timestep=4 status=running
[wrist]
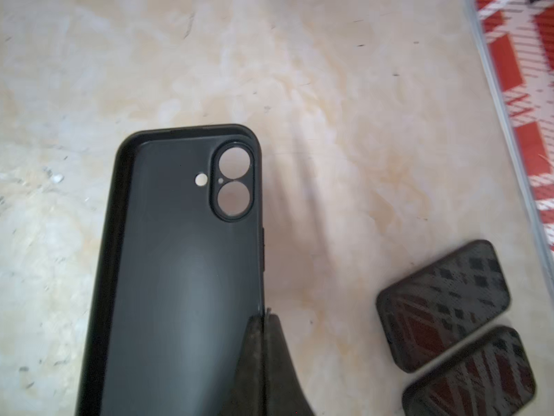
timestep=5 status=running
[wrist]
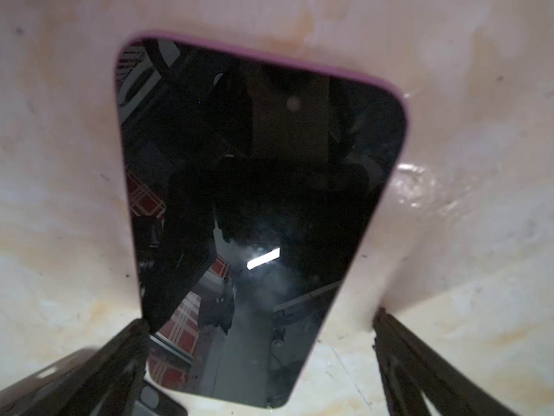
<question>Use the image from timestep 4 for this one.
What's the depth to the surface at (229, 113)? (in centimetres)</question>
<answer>About 20.1 centimeters.</answer>
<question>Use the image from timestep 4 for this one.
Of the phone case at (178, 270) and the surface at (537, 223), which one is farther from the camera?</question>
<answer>The surface at (537, 223).</answer>
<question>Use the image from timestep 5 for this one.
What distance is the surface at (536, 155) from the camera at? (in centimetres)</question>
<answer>About 7.0 centimeters.</answer>
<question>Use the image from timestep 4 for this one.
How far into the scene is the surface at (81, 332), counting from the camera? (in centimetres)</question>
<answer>About 15.9 centimeters.</answer>
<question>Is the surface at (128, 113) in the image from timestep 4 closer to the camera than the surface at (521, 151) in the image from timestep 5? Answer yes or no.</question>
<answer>No.</answer>
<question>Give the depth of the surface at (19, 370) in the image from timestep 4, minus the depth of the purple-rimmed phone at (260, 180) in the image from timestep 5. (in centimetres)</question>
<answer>7.2 centimeters.</answer>
